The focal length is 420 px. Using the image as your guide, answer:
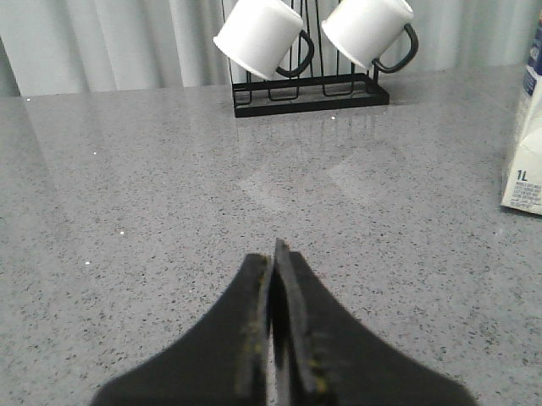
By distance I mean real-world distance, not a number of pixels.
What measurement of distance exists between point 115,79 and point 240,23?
332 millimetres

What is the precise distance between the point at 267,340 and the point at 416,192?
1.146 ft

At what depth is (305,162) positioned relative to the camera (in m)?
0.462

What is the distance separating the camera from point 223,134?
545 millimetres

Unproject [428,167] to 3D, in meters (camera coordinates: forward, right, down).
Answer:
(0.439, 0.164, -0.020)

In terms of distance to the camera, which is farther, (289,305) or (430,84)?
(430,84)

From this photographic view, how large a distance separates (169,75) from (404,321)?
0.635 m

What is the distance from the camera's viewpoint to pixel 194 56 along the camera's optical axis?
0.733 m

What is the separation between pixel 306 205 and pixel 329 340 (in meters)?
0.314

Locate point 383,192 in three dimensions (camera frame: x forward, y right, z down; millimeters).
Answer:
(398, 106, 6)

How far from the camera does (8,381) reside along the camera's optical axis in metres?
0.236

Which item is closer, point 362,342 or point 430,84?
point 362,342

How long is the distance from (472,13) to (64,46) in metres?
0.698

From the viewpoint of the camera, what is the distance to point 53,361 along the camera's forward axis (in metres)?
0.247

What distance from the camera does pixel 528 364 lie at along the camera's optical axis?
0.230m

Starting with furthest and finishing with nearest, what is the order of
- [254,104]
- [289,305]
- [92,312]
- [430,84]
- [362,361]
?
1. [430,84]
2. [254,104]
3. [92,312]
4. [289,305]
5. [362,361]

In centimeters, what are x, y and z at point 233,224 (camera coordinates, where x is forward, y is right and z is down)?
(36.1, -3.3, 3.3)

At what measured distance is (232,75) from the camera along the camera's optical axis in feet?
2.428

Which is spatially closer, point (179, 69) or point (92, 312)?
point (92, 312)

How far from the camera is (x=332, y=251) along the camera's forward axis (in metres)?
0.323

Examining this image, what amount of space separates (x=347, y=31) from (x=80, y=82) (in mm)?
485

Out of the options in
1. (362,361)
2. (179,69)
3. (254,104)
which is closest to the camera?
(362,361)

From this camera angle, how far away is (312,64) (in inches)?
28.12
